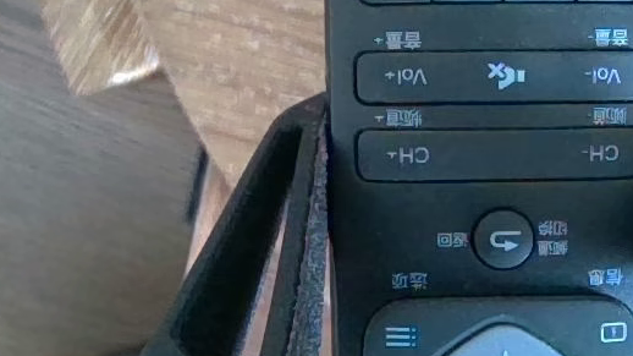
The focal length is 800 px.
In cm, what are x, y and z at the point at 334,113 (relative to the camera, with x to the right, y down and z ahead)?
(0.3, -0.9, 11.5)

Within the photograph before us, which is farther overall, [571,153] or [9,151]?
[9,151]

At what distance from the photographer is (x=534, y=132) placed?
110mm

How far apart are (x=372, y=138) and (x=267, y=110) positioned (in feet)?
0.29

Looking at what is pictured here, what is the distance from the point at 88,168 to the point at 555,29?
2.545 feet

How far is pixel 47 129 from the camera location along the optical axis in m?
0.84

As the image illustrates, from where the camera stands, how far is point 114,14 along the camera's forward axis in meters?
0.20

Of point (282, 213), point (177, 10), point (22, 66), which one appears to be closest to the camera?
point (282, 213)

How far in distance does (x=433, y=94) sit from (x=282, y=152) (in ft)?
0.07

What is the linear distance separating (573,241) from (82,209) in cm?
78.4

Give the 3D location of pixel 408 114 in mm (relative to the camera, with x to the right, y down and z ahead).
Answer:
(13, -9, 113)

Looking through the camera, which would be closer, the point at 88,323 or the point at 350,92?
the point at 350,92

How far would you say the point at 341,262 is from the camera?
11.6cm

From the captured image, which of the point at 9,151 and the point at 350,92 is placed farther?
the point at 9,151

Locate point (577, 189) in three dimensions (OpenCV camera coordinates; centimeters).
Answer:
(3.7, 0.2, 11.0)

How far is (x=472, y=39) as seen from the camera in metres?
0.11

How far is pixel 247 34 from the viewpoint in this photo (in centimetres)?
20.0

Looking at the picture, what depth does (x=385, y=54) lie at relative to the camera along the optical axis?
0.11m

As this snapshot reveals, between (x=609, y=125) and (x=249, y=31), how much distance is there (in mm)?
111

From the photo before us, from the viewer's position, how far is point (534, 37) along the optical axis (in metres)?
0.11

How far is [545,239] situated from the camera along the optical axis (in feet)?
0.36

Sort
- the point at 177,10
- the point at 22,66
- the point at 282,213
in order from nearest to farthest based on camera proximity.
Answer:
the point at 282,213 < the point at 177,10 < the point at 22,66
